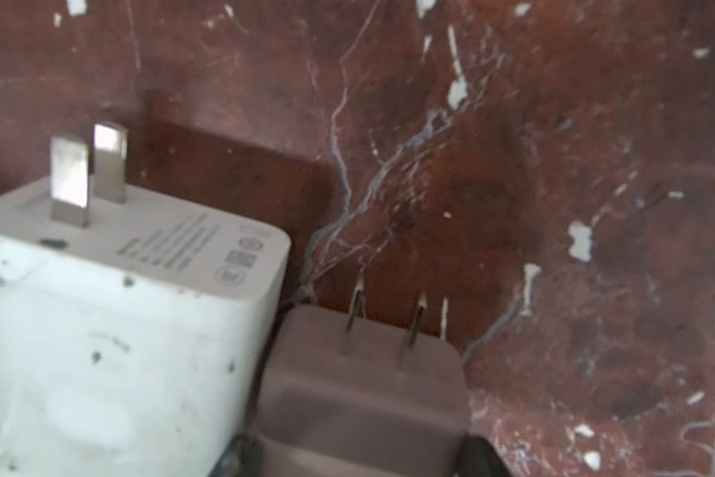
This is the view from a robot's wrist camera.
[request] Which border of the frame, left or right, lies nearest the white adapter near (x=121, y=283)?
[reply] left
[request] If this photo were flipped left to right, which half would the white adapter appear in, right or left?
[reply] right
